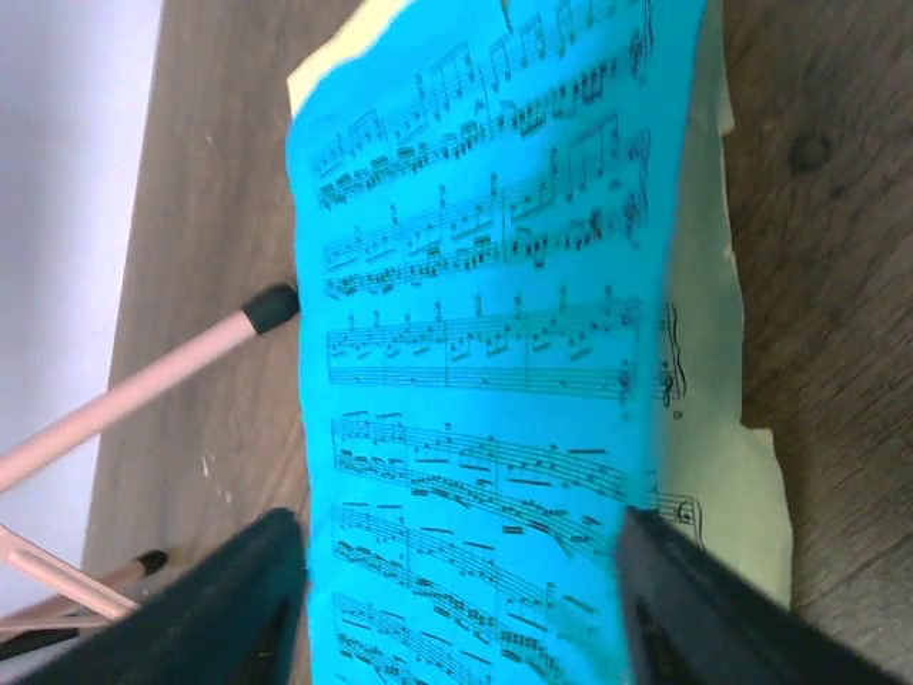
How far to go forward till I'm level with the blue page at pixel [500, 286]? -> 9.0cm
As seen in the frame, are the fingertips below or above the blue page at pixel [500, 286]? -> below
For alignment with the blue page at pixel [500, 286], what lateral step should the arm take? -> 1.1cm right
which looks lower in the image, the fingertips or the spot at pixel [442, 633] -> the spot at pixel [442, 633]
